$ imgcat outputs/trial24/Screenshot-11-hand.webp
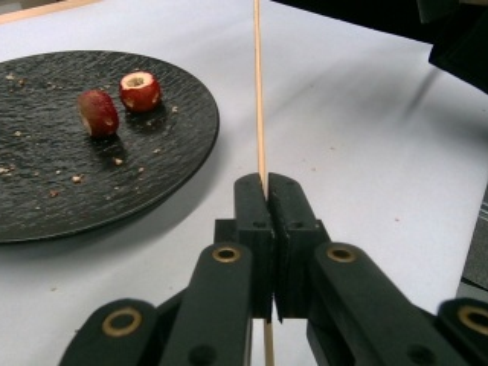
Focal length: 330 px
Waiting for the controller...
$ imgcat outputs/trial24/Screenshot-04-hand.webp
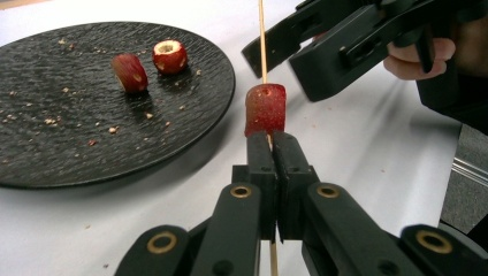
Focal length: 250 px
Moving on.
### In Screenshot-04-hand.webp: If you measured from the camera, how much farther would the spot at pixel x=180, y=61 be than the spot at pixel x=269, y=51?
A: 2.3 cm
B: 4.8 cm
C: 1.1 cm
B

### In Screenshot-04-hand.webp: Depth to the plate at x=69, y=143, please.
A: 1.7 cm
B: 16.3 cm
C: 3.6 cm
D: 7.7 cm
B

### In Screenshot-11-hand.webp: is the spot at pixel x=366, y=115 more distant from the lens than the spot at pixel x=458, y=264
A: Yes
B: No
A

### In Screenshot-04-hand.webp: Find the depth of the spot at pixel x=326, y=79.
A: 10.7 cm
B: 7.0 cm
A

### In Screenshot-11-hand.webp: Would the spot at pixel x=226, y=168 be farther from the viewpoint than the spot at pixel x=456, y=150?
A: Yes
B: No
B

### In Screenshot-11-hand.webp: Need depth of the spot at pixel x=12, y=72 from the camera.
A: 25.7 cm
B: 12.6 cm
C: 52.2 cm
A

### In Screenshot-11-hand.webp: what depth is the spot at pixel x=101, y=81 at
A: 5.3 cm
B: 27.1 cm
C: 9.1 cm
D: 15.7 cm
B

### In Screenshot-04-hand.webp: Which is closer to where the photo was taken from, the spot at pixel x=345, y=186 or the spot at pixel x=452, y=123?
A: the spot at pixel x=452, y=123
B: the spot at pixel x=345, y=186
B

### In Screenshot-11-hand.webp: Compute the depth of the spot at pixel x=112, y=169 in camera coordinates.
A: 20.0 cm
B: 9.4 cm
A

